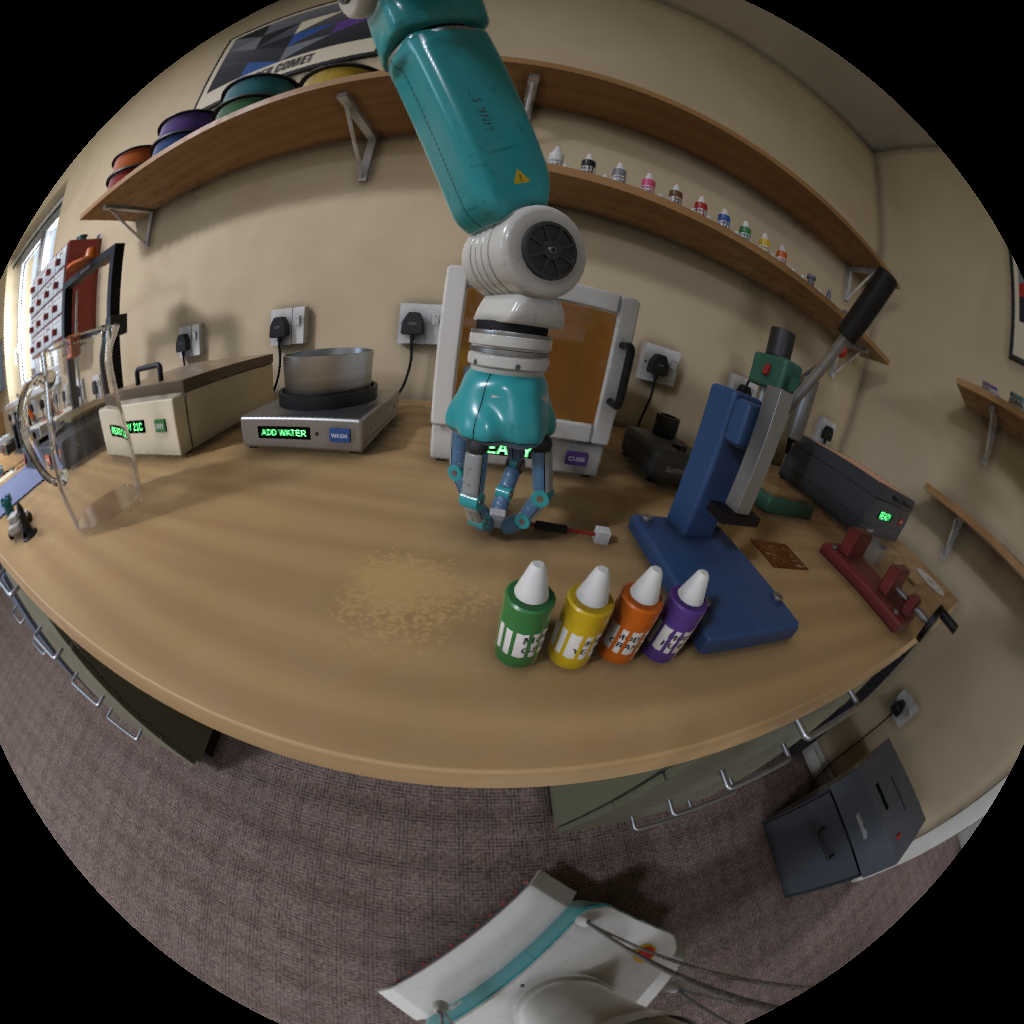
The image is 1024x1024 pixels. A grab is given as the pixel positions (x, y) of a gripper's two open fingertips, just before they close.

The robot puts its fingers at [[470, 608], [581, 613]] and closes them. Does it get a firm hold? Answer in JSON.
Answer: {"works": false, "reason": "blocked"}

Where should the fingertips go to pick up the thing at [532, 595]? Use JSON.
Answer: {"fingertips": [[493, 595], [561, 623]]}

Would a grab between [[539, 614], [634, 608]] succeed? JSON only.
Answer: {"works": false, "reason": "blocked"}

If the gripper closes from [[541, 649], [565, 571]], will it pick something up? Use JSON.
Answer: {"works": false, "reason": "slips"}

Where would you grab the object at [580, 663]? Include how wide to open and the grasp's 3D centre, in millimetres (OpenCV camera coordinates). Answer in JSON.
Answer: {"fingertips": [[564, 570], [593, 666]], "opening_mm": 71, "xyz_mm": [36, 54, 176]}

